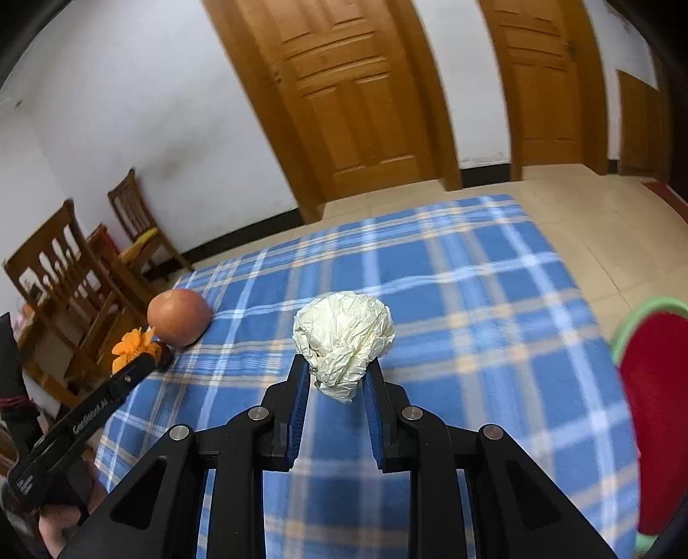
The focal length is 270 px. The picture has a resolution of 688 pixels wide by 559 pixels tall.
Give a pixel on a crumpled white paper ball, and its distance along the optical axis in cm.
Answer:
[344, 336], 11.2 cm

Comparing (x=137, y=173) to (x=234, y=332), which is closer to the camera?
(x=234, y=332)

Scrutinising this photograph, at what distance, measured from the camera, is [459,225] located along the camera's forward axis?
0.837ft

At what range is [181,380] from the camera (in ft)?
0.782

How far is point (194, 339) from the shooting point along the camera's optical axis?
0.883ft

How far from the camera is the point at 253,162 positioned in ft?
4.352

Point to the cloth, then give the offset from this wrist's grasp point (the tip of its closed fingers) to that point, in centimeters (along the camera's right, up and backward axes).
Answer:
(473,297), offset (10.6, 3.4, -6.3)

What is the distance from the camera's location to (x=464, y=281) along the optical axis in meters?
0.206

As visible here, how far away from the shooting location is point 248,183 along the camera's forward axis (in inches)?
56.06

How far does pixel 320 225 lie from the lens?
61.51 inches

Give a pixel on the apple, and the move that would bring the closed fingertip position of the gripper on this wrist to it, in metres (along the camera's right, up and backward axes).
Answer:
(179, 305), offset (-0.173, 0.024, -0.122)

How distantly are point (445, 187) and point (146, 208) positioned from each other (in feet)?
6.313

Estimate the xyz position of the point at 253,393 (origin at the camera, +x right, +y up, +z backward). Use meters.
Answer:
(-0.070, -0.081, -0.201)

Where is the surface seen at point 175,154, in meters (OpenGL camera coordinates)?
(-1.004, 0.861, -1.244)

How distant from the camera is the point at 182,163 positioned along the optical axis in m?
1.292

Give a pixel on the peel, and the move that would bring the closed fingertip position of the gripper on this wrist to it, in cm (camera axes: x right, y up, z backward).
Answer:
(131, 348), offset (-19.5, -1.5, -6.2)

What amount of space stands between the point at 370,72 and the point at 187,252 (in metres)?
1.777

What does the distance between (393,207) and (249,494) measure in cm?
152.6

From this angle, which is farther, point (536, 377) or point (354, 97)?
point (354, 97)

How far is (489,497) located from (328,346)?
84 mm

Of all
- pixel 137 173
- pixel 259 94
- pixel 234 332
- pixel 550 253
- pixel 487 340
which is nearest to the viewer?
pixel 487 340
